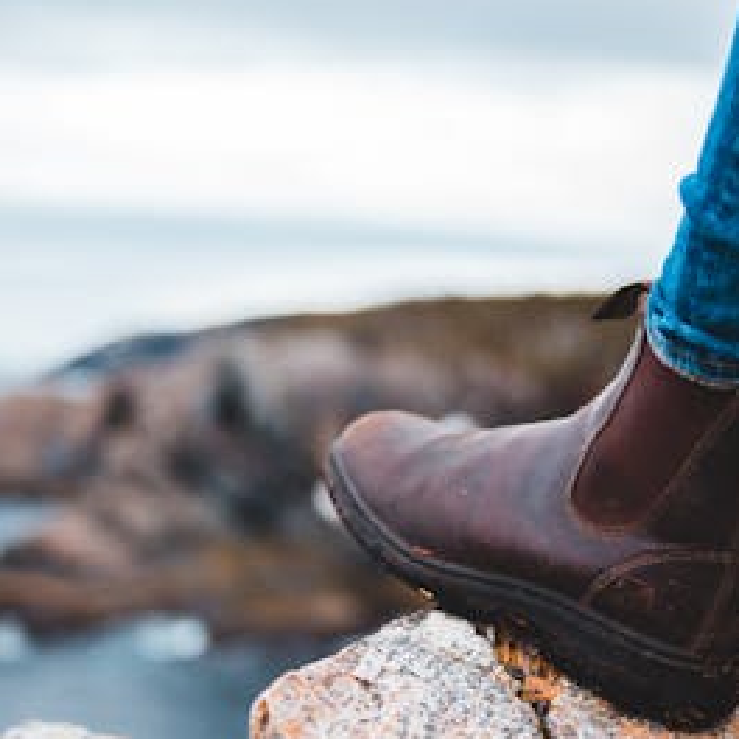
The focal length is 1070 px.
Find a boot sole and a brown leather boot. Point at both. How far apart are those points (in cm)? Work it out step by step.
Boot sole: pixel (561, 628), depth ≈ 67.9 cm
Brown leather boot: pixel (603, 522), depth ≈ 67.1 cm
Difference in the image plane ≈ 7.3 cm
Depth difference = 67.9 - 67.1 = 0.8 cm
Straight-line distance = sqrt(difference in the image plane^2 + depth difference^2) = sqrt(7.3^2 + 0.8^2) = 7.3 cm
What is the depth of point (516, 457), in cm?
72.3
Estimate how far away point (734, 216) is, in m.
0.526
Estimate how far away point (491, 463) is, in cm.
73.3
